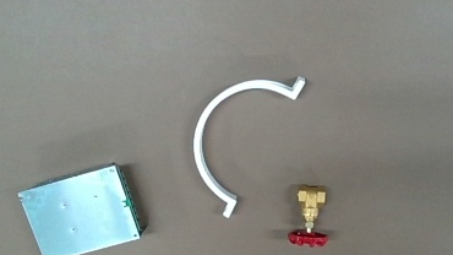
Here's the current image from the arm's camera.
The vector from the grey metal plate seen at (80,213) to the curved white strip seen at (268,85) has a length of 284 millimetres.
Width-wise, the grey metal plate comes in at 130 millimetres.
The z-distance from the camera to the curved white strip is 580 millimetres.
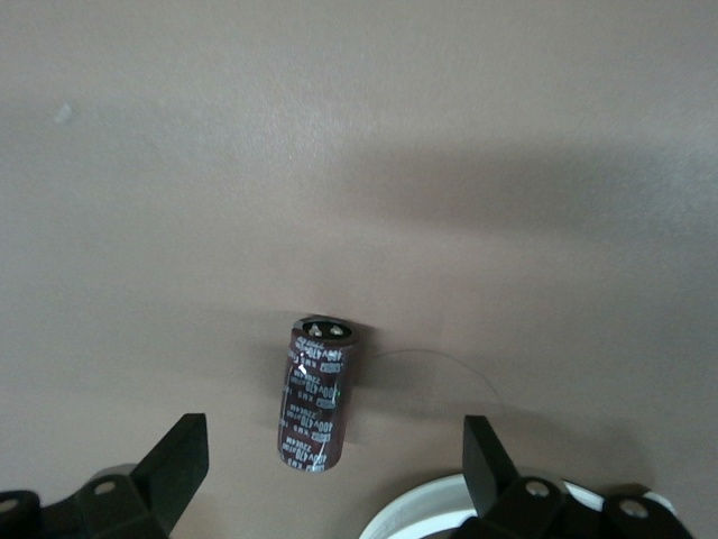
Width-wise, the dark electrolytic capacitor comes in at 28 millimetres.
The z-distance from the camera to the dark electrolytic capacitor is 174 millimetres.
